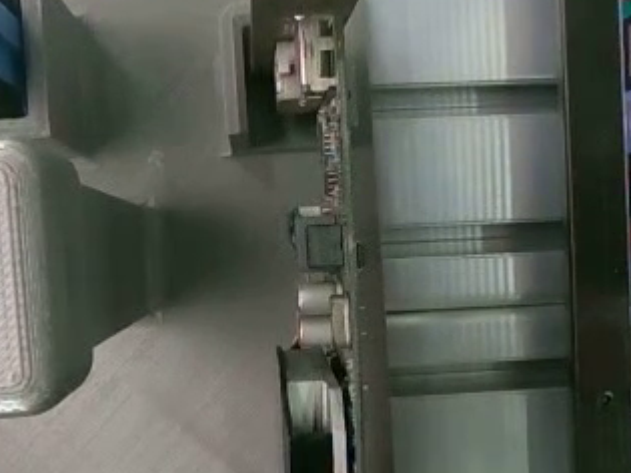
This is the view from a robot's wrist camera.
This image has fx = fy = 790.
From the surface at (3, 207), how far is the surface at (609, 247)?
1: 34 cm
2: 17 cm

2

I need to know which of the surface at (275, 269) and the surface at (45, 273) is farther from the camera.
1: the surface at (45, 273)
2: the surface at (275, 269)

2

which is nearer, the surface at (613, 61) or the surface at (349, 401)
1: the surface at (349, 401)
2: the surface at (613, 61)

1

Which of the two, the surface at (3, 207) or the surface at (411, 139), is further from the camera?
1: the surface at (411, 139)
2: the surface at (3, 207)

1

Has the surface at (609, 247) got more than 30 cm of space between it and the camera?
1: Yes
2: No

2

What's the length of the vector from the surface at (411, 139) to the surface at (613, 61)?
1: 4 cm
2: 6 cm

2

